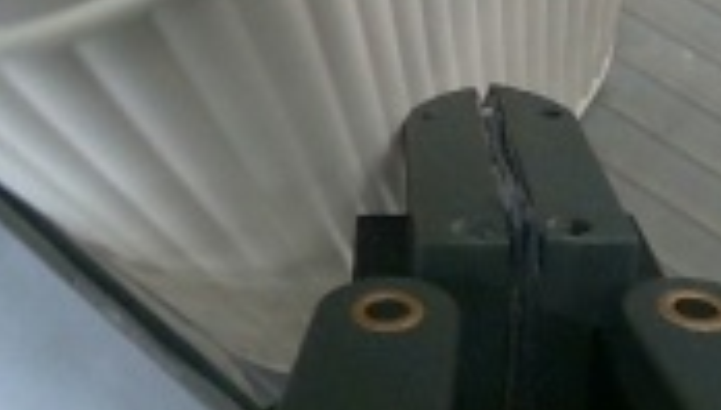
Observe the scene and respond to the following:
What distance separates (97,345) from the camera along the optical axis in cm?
16.7

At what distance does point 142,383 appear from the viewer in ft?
0.538

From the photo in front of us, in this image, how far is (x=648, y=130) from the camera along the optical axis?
0.543ft

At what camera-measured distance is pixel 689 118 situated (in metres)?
0.165

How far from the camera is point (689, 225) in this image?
15.9cm
